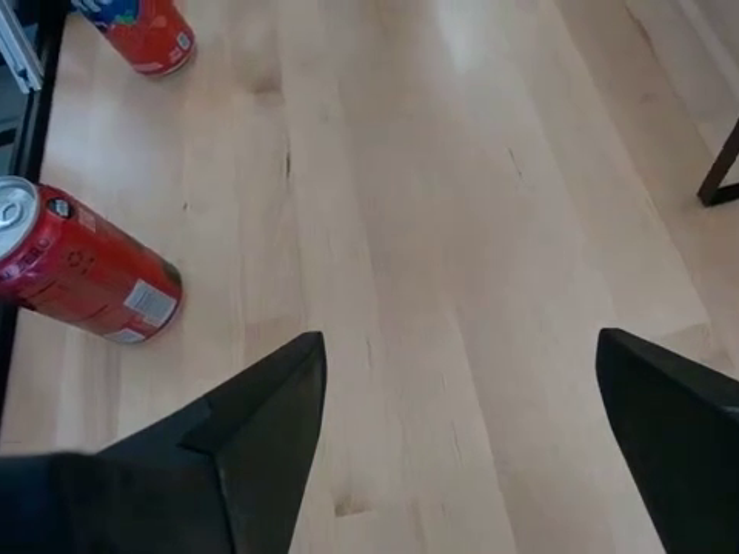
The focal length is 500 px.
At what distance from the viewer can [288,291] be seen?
0.350m

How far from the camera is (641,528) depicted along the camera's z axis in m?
0.240

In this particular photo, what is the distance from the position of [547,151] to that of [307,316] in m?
0.200

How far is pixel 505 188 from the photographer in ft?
1.107

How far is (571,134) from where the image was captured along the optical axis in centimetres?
34.0

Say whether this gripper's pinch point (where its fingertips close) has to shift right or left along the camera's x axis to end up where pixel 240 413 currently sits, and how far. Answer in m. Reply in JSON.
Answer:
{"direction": "left", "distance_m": 0.038}

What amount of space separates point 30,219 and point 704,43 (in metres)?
0.442

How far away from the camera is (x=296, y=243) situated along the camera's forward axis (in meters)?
0.365

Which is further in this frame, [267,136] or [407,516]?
[267,136]

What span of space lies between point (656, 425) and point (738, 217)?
27.8cm

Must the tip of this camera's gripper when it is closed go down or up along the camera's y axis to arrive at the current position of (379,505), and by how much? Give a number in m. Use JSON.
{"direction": "down", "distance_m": 0.109}

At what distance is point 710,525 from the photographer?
0.069 metres

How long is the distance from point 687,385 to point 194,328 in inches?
13.03

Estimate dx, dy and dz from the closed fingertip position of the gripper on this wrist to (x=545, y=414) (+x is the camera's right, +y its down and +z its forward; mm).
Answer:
(79, 59, 166)

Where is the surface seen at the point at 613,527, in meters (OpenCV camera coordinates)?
(0.124, 0.127, 0.243)

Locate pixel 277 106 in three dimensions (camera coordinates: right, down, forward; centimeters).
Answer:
(-7.5, -14.2, 42.6)

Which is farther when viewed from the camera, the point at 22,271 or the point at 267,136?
the point at 267,136

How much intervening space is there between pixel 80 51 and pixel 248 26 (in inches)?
7.34

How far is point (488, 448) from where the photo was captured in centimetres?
27.5

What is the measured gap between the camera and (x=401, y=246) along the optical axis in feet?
1.117

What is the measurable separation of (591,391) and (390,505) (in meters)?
0.129

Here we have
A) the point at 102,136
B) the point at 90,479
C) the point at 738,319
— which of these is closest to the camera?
the point at 90,479

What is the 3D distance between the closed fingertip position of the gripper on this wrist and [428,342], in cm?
20.3

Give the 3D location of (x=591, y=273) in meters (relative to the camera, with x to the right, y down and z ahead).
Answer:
(0.137, -0.002, 0.298)

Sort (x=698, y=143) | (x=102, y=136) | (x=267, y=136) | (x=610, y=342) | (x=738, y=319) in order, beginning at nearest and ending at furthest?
(x=610, y=342) → (x=738, y=319) → (x=698, y=143) → (x=267, y=136) → (x=102, y=136)

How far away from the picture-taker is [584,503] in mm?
251

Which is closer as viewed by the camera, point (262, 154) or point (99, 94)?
point (262, 154)
